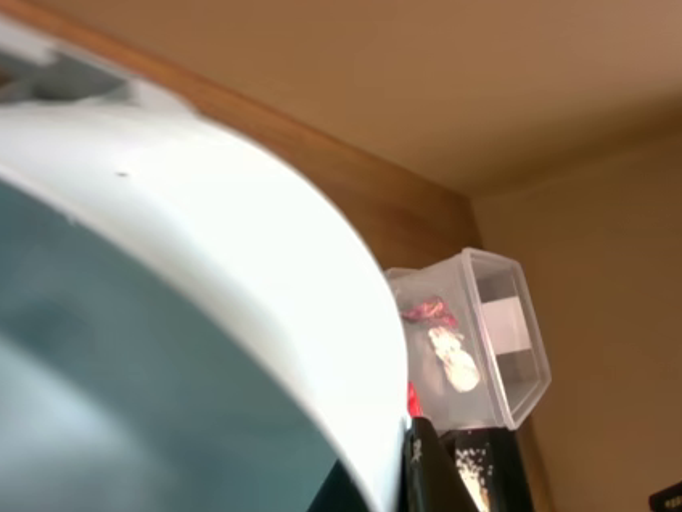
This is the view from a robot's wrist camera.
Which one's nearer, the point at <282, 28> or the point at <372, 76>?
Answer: point at <282, 28>
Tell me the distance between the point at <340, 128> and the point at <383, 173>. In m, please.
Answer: 0.135
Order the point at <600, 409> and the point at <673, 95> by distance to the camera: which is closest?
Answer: point at <673, 95>
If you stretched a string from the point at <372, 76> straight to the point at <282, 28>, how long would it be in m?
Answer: 0.117
